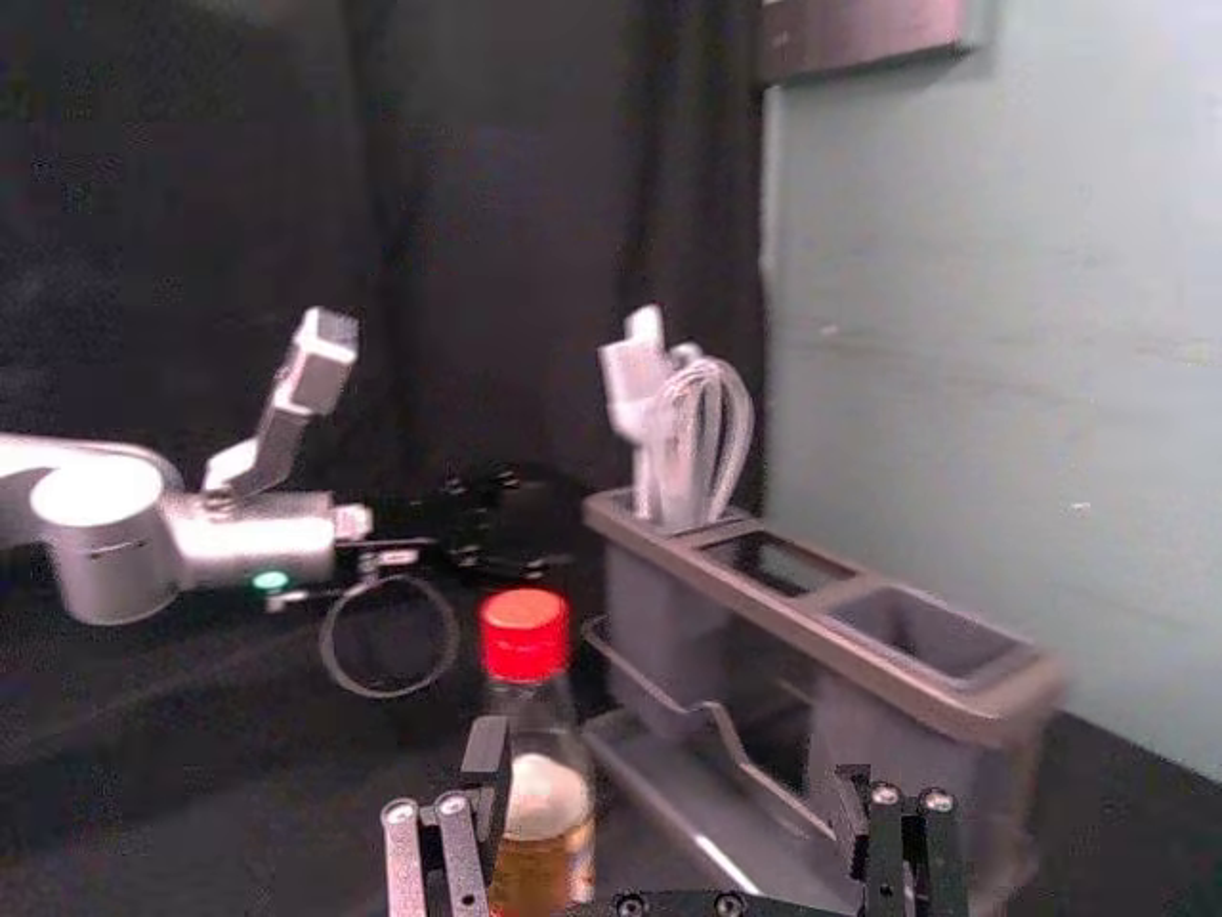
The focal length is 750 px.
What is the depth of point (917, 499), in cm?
88.5
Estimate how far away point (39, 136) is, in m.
0.669
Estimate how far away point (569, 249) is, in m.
0.925
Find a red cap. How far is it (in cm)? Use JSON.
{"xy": [524, 621], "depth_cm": 26.2}
